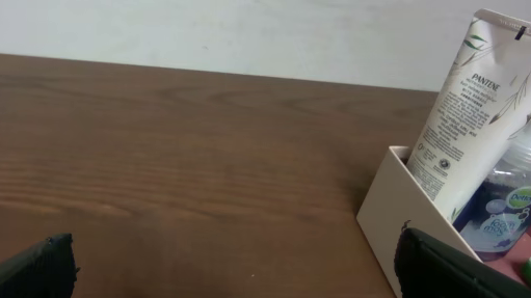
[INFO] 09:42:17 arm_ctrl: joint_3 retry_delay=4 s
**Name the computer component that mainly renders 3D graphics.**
The graphics card (GPU)

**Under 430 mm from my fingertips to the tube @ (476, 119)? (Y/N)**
Y

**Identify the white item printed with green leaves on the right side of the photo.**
It is a Pantene tube.

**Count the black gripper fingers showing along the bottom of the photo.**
There are two black gripper fingers.

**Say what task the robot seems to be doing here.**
It seems to be packing toiletries into a box or taking them out.

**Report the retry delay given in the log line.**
4 s

